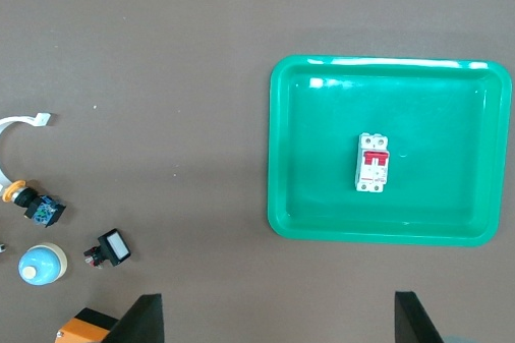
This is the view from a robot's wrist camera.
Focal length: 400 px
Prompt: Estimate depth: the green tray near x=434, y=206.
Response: 23.2 inches or so.

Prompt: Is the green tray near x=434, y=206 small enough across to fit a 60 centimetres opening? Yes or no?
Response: yes

